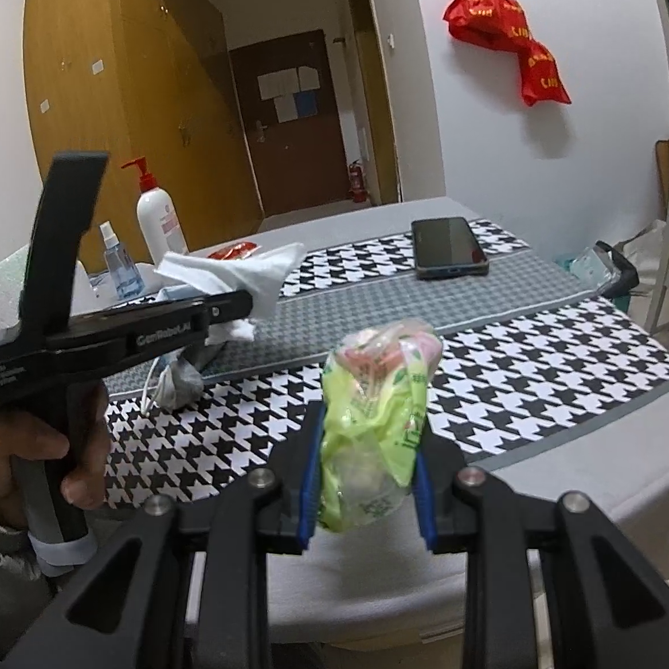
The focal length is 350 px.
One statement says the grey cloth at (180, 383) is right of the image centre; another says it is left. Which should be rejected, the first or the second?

the first

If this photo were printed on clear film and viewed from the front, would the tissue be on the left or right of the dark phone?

left

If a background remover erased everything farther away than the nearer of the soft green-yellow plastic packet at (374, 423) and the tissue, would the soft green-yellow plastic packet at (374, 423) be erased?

no

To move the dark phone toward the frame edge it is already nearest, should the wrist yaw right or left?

left

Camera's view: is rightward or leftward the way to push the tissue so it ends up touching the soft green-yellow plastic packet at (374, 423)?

rightward

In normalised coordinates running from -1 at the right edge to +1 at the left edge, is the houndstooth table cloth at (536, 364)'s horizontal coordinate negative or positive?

negative

